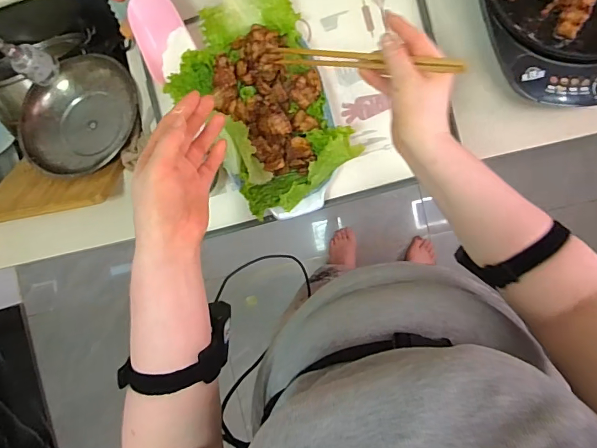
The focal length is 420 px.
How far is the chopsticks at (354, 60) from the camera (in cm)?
45.8
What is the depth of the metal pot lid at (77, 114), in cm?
73.5
